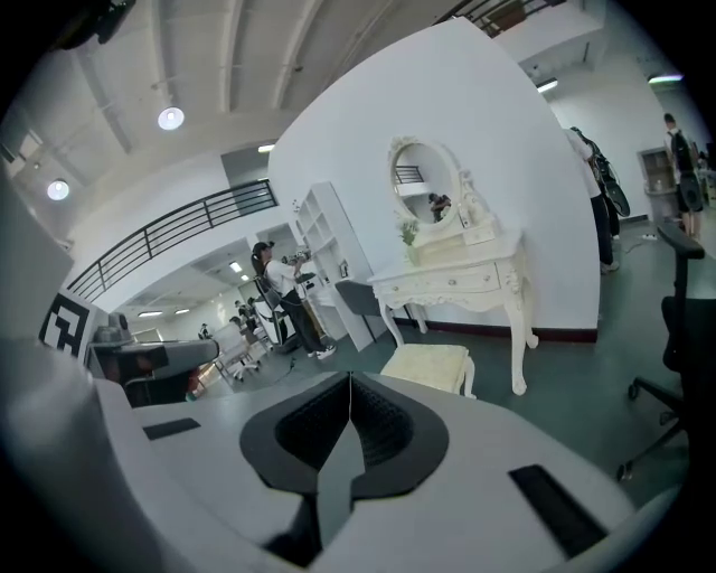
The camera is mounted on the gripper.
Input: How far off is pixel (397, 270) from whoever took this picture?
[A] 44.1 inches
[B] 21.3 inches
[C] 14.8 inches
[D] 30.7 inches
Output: A
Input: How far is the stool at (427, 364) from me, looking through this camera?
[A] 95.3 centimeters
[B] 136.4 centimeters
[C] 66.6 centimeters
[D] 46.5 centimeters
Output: C
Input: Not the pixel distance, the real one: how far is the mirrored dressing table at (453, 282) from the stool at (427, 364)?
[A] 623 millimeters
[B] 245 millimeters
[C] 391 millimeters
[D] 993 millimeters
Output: C
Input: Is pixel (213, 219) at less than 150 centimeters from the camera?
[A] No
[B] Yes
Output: A
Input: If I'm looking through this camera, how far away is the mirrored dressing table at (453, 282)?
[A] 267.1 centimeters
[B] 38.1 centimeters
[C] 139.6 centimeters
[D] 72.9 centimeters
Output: D
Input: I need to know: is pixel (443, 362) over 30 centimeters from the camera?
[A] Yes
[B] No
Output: A
